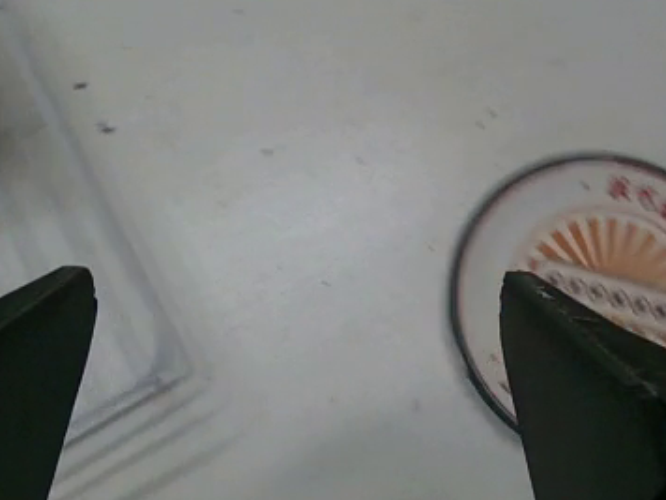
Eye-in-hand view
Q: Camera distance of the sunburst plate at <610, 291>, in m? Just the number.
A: 0.431
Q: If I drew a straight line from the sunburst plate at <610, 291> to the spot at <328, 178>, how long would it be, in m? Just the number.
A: 0.180
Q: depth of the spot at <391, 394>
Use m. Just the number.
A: 0.429
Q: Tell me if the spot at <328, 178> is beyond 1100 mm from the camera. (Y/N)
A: N
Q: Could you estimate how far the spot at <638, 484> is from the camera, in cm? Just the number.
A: 8.6
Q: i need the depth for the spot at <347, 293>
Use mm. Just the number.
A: 443
